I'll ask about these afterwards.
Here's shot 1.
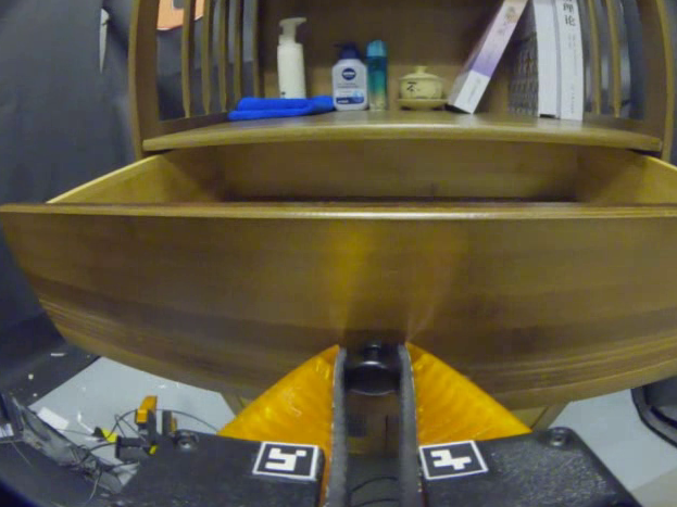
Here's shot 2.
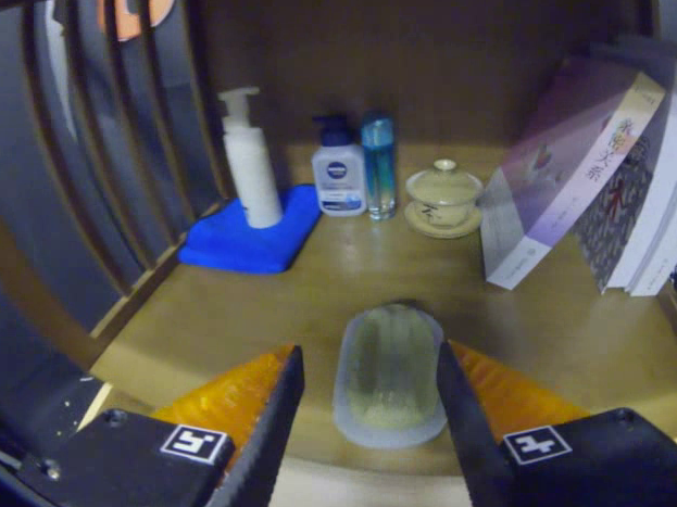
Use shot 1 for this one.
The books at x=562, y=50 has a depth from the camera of 34 cm.
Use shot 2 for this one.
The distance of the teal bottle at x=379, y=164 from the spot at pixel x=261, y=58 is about 21 cm.
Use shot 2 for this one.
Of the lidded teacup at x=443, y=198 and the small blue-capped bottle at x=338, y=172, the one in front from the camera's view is the lidded teacup.
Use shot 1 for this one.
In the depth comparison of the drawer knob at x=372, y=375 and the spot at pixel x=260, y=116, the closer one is the drawer knob at x=372, y=375.
